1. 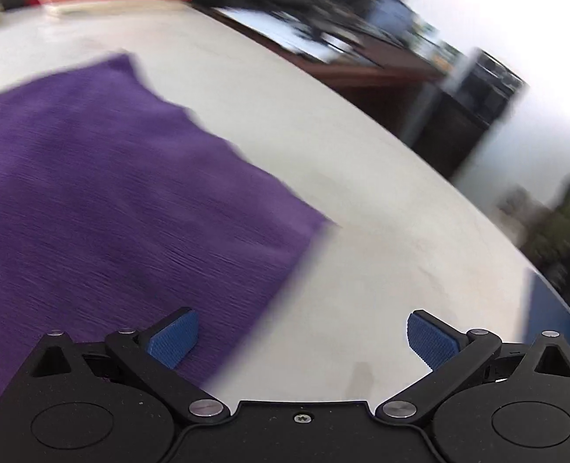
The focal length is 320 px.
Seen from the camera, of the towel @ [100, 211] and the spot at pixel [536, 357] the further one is the towel @ [100, 211].
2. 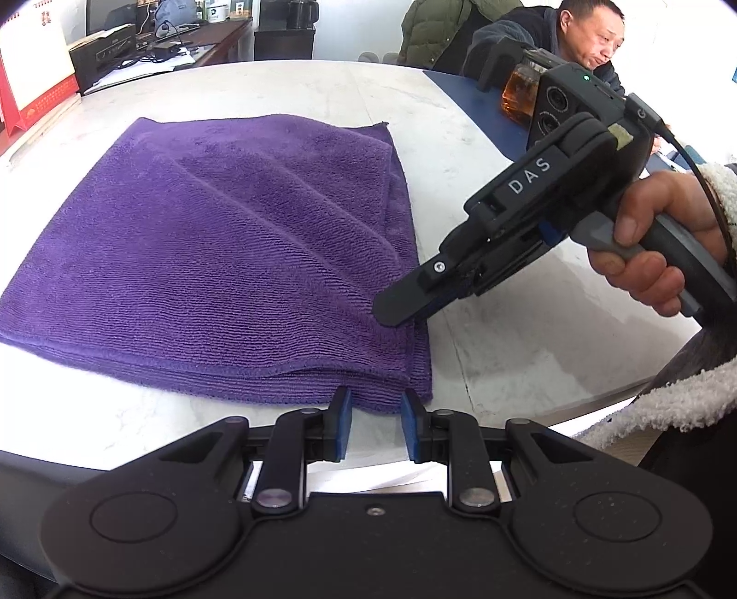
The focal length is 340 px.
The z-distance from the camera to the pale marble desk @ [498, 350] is 18.3 cm.
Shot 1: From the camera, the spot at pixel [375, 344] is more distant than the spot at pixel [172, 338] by 7.7 cm.
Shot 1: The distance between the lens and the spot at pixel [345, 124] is 37.2 cm.
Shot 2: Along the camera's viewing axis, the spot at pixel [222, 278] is 17.7 cm out.
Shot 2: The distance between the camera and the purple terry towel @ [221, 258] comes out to 18.5 cm.
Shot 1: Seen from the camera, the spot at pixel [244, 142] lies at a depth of 27.5 cm.
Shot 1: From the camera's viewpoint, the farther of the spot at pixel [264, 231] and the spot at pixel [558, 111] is the spot at pixel [558, 111].
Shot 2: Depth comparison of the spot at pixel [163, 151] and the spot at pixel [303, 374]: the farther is the spot at pixel [163, 151].
